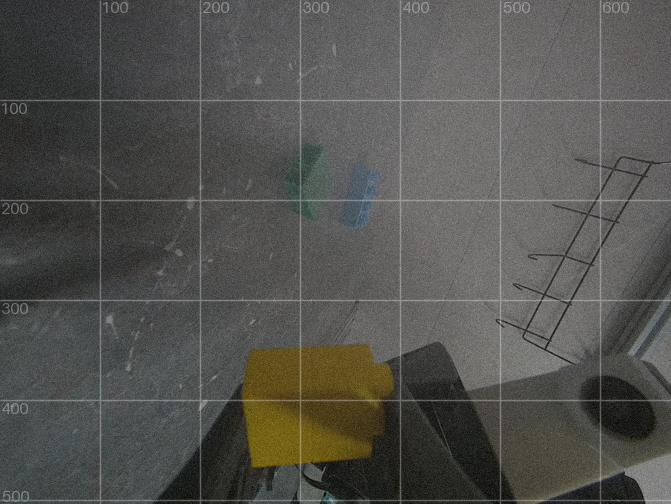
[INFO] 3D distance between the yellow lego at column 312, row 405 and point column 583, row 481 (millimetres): 120
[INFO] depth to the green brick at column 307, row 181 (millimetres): 169
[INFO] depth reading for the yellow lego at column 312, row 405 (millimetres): 84
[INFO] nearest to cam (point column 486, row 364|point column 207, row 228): point column 207, row 228
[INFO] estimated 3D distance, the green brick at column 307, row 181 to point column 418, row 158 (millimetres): 476
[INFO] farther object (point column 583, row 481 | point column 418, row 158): point column 418, row 158
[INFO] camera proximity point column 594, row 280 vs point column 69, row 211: point column 69, row 211
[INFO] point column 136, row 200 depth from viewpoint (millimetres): 89
